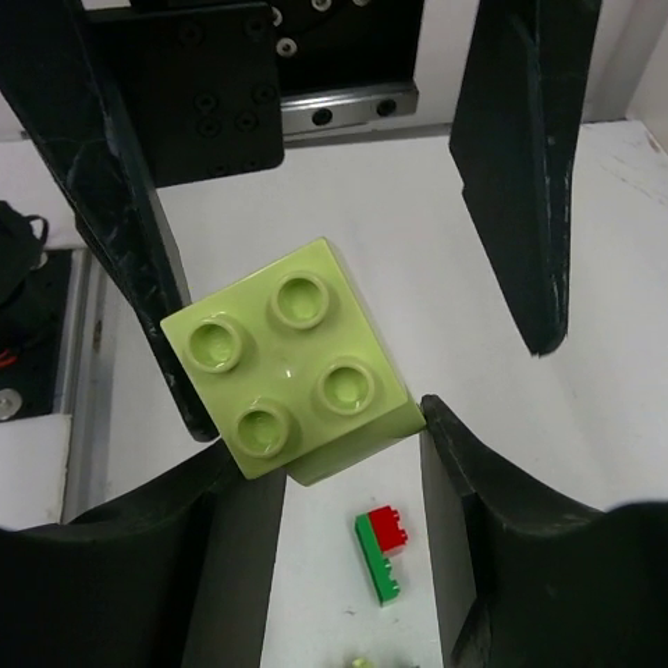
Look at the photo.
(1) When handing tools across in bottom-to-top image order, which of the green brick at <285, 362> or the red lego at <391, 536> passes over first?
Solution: The red lego.
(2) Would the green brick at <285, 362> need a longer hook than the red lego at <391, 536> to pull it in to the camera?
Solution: No.
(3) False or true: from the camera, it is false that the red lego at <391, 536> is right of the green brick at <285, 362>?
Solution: False.
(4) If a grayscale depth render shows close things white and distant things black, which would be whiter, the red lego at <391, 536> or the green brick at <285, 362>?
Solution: The green brick.
